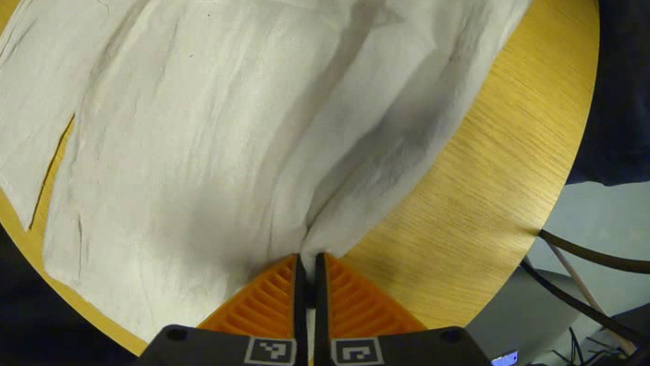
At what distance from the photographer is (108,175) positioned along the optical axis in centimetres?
13.9

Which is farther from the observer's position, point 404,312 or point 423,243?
point 423,243

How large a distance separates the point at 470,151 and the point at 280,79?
0.102 metres

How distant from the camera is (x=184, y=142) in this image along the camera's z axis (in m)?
0.136

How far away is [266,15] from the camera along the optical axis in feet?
0.413

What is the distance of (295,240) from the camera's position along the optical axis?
0.143 m

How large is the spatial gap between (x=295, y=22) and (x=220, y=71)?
4.7 centimetres

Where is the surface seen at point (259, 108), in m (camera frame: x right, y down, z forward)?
(-0.031, -0.040, 0.133)

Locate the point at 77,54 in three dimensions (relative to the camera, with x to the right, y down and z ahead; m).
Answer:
(-0.177, -0.093, 0.135)

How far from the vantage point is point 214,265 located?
0.480 ft

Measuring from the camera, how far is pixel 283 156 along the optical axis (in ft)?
0.451

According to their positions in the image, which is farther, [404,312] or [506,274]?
[506,274]

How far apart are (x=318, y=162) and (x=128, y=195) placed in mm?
109

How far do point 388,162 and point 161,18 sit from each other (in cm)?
15.8

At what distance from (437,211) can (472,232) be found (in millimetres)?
26

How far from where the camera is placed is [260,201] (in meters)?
0.141

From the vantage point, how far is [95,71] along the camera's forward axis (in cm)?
13.3

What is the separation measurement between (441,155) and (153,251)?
0.165 meters

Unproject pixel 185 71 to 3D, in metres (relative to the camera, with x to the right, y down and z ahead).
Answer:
(-0.073, -0.063, 0.130)

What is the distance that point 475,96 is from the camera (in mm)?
130
